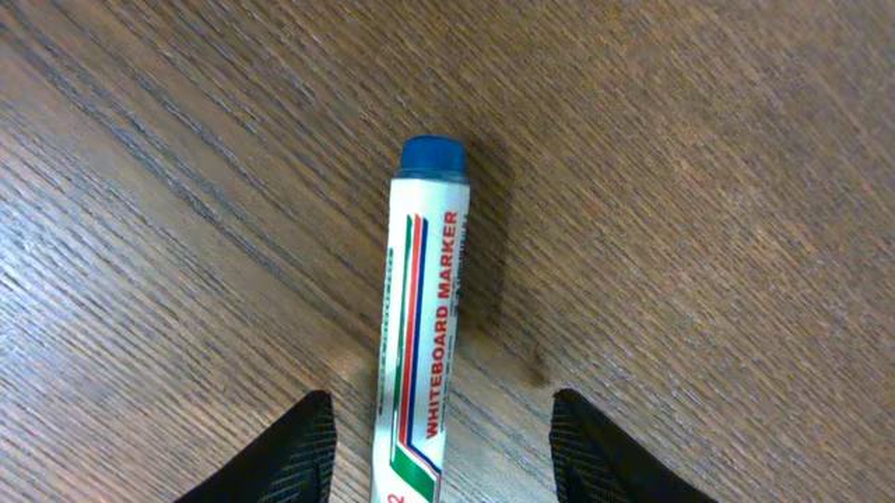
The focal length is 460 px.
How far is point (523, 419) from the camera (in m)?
0.108
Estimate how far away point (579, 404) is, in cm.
8.4
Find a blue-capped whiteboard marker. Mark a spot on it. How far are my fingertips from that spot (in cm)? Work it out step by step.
Where the fingertips would meet: pixel (444, 413), depth ≈ 9.5 cm
Blue-capped whiteboard marker: pixel (425, 308), depth ≈ 8.7 cm
Ahead = object depth - fingertip depth = 8.7 - 9.5 = -0.8 cm
Right of the fingertips ≈ -0.3 cm
Down from the fingertips ≈ -2.3 cm
Total distance = √(ahead² + right² + down²) = √((-0.8)² + (-0.3)² + (-2.3)²) = 2.5 cm
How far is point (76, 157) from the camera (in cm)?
9.4
